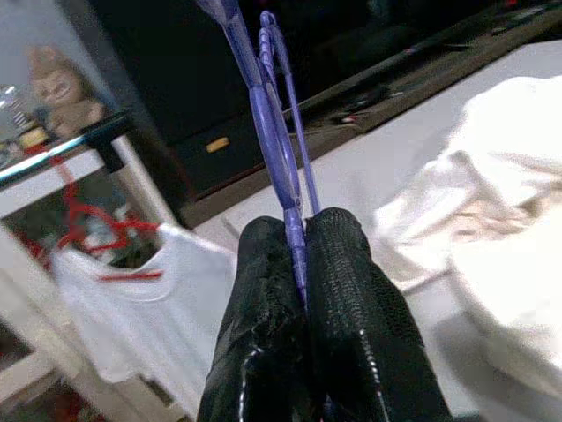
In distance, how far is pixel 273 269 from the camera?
0.072 m

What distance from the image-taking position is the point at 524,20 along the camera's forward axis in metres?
1.039

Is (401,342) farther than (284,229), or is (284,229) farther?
(284,229)

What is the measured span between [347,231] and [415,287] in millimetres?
214

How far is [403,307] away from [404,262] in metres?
0.228

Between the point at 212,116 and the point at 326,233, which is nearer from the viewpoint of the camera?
the point at 326,233

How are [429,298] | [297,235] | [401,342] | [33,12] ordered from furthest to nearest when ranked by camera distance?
[33,12] → [429,298] → [297,235] → [401,342]

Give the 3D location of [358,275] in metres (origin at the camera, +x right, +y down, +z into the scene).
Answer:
(0.014, 0.012, 0.066)

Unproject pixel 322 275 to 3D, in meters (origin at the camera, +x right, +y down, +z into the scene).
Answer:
(0.008, 0.012, 0.068)

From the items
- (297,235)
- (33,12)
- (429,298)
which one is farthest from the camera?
(33,12)

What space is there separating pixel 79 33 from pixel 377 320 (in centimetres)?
104.1

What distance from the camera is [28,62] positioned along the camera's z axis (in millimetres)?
861

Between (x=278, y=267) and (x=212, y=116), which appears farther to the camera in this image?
(x=212, y=116)

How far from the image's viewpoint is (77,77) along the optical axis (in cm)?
85.3

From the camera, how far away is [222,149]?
2.957 feet

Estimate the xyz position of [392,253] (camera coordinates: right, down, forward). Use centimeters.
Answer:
(9.0, 3.4, 28.7)

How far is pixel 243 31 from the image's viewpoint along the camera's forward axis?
80 millimetres

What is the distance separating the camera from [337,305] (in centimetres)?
6.1

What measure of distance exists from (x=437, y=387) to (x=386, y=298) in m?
0.015

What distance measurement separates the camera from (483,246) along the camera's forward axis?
0.266 m

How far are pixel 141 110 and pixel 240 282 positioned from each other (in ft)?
2.965

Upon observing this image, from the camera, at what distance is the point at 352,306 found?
60 millimetres
